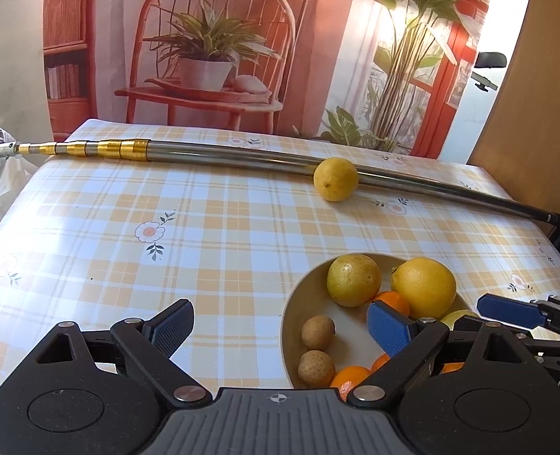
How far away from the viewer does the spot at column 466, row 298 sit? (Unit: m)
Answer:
Looks like 0.297 metres.
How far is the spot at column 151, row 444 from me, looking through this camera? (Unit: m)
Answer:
Estimated at 0.041 metres.
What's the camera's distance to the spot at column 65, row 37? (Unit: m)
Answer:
Roughly 0.561 metres from the viewpoint.
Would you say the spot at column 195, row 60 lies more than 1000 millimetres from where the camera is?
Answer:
No.
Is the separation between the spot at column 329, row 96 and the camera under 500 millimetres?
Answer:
No.
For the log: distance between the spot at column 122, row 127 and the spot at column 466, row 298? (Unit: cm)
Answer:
It's about 58.4 centimetres.
